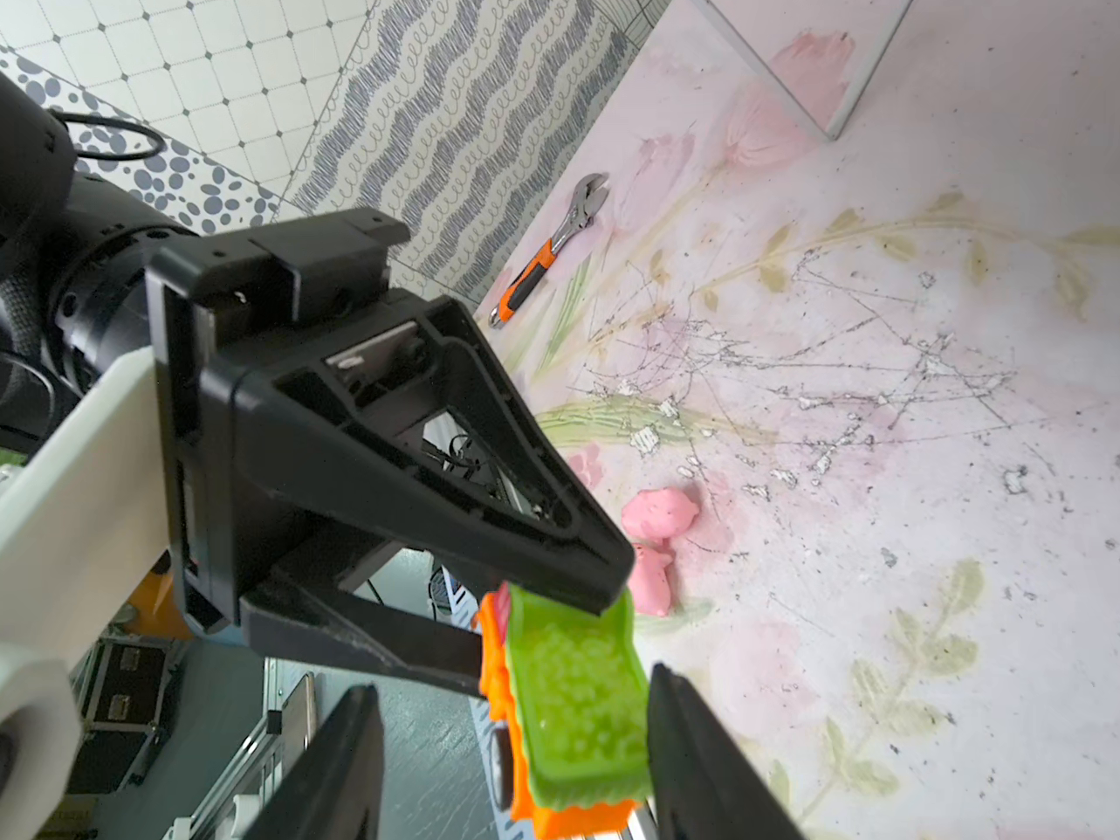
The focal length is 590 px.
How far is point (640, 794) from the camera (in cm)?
10.2
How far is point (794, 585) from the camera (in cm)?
33.4
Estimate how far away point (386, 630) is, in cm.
13.6
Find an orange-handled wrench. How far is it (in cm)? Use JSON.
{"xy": [544, 259], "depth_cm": 64.7}
